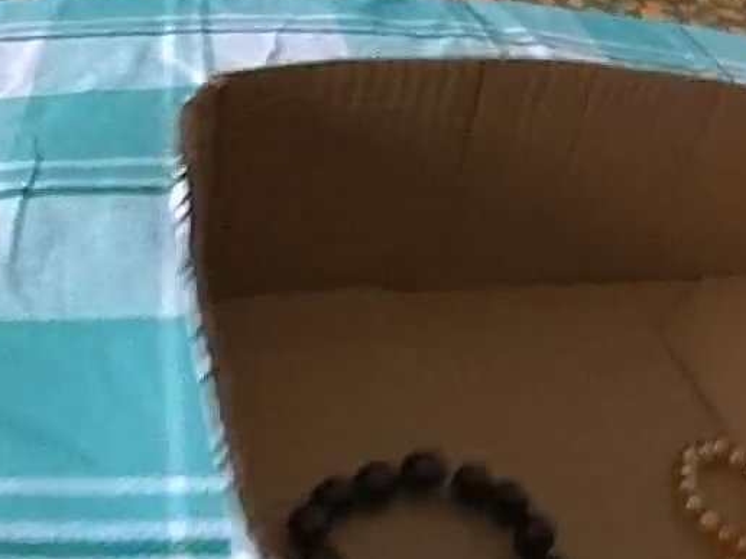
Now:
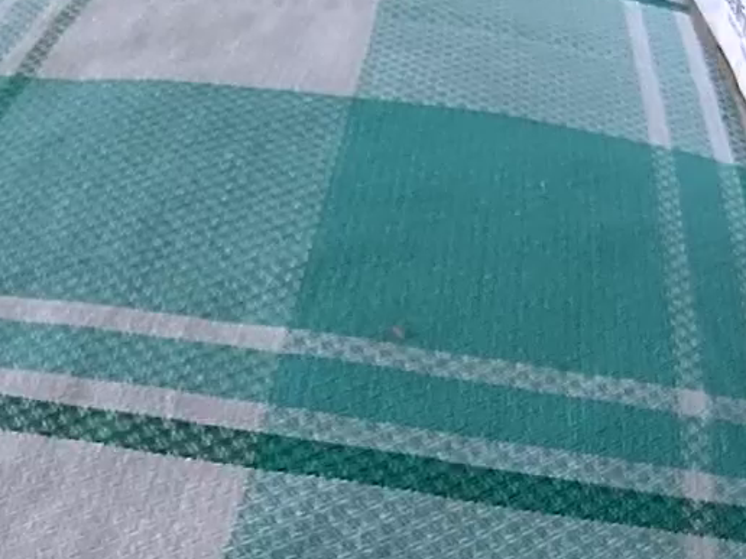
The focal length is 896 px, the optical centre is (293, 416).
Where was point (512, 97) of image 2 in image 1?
out of view
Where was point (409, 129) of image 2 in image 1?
out of view
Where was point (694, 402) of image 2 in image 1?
out of view
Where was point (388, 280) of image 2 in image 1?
out of view
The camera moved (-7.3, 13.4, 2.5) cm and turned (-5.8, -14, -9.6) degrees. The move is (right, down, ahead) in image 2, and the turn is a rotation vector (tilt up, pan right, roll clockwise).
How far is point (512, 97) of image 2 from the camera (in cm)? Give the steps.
Match in image 1: out of view, so can't triangulate
Depth by eye ≈ 19.1 cm
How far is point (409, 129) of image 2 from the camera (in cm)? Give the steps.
Match in image 1: out of view, so can't triangulate
Depth by eye ≈ 18.3 cm
